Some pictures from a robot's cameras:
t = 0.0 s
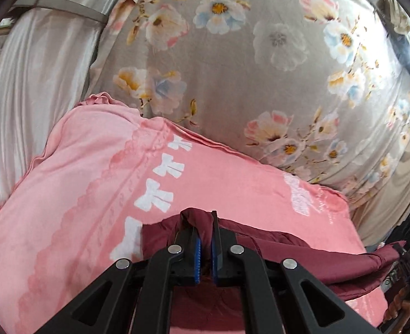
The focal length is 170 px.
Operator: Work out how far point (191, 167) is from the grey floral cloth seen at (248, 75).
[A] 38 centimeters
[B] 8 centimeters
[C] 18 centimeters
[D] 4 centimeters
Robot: [A] 38 centimeters
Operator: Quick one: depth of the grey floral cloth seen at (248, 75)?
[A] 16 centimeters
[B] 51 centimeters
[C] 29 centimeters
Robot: [B] 51 centimeters
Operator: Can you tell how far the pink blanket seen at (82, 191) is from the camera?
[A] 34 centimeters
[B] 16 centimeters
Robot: [A] 34 centimeters
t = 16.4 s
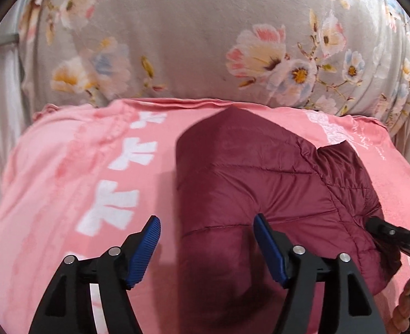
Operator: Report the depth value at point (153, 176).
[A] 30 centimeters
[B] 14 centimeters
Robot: [A] 30 centimeters
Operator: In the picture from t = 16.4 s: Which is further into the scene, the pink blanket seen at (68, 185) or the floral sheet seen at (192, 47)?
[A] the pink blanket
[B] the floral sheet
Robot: [B] the floral sheet
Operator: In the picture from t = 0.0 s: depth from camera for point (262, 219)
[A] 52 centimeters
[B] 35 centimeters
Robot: [A] 52 centimeters
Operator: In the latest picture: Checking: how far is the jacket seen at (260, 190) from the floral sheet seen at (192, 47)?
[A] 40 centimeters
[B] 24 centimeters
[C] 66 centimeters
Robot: [A] 40 centimeters
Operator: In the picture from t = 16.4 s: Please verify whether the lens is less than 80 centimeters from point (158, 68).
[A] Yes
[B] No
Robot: [A] Yes
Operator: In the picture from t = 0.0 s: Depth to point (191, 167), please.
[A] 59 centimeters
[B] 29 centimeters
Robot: [A] 59 centimeters
